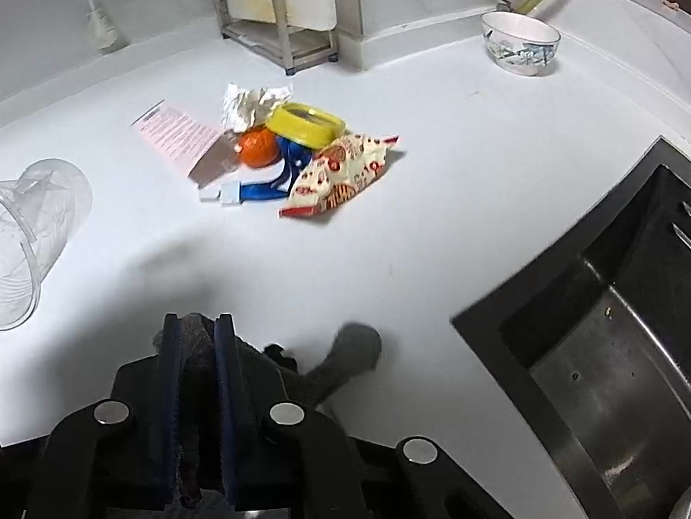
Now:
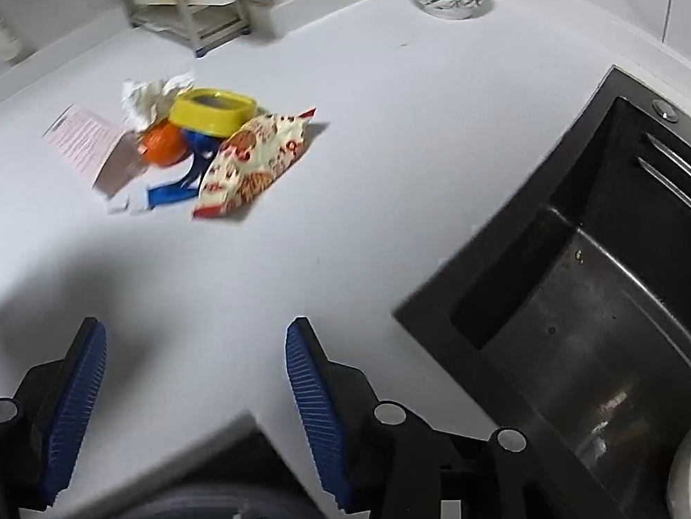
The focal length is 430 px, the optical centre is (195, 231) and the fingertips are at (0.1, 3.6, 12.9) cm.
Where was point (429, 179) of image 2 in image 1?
[490, 213]
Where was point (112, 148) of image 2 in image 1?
[211, 143]
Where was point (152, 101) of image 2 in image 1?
[252, 106]
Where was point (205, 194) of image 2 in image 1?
[296, 196]
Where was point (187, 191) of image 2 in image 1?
[276, 192]
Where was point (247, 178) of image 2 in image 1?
[334, 187]
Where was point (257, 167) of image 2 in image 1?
[344, 179]
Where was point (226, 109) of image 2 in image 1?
[319, 124]
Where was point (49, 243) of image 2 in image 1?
[139, 223]
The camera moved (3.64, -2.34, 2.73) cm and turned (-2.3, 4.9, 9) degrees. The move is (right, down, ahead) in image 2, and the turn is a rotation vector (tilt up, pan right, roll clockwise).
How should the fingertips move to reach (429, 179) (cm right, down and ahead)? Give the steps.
Match in image 1: (490, 213)
Lens distortion: too large to triangulate
Estimated depth ≈ 27.0 cm
Right of the camera ≈ 16.5 cm
Down from the camera ≈ -3.6 cm
Offset = (right, down, depth) - fingertips = (16.5, -3.6, 27.0) - (0.1, 3.6, 12.9) = (16.4, -7.2, 14.1) cm
Between the fingers? no
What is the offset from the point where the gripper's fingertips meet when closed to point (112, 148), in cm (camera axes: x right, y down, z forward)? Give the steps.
Match in image 1: (211, 143)
Lens distortion: small
With the camera's turn undone = (211, 143) rotated by (2.3, -4.9, -9) degrees = (159, 126)
Disparity in x = 159 - 112 = 47 px
Pixels from centre = 159 - 195 = -36 px
Depth = (focal length · move right - pixels from centre · move ahead) / disparity = (430 · 3.64 - (-36) · 2.73) / 47 = (1565.2 - (-98.28)) / 47 = 1663.48 / 47 = 35.4 cm
Right of the camera ≈ -7.1 cm
Down from the camera ≈ -7.0 cm
Offset = (right, down, depth) - fingertips = (-7.1, -7.0, 35.4) - (0.1, 3.6, 12.9) = (-7.2, -10.6, 22.5) cm
Between the fingers? no
